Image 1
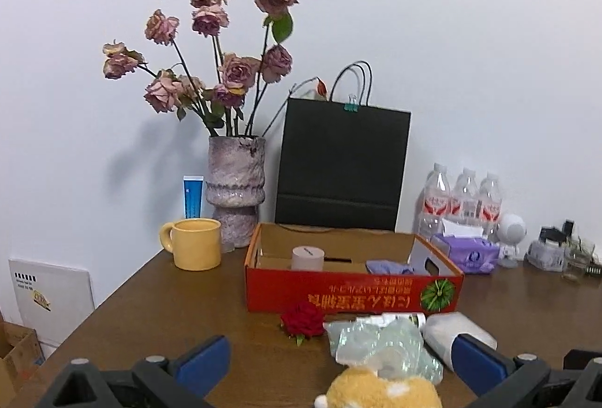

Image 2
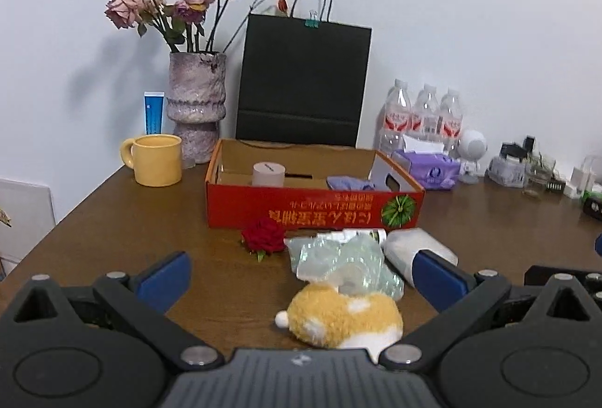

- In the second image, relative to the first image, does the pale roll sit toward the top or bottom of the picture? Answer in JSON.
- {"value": "top"}
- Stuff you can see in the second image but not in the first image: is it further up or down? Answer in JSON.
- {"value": "down"}
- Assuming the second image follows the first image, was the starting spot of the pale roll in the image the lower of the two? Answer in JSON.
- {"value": "yes"}
